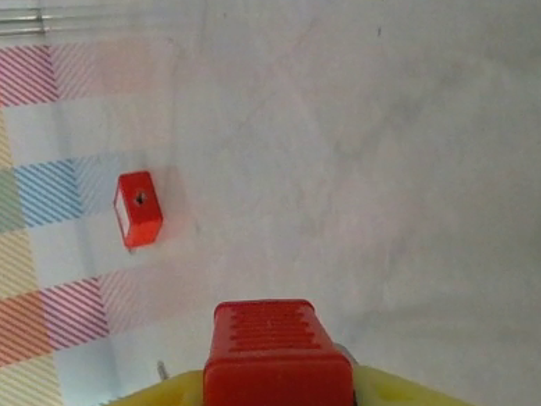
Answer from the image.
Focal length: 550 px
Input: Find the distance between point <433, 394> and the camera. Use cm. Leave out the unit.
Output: 8.0
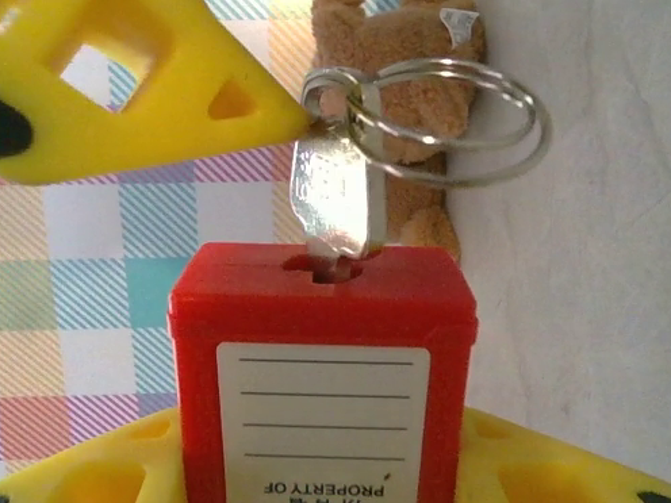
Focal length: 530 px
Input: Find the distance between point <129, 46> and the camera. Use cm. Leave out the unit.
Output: 6.5
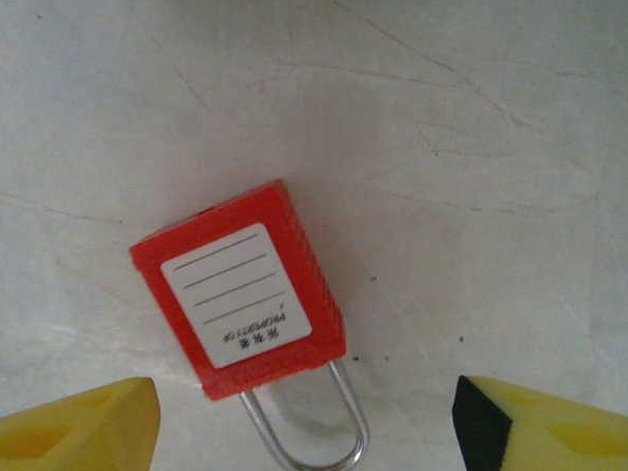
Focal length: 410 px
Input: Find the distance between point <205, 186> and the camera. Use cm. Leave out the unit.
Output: 11.0
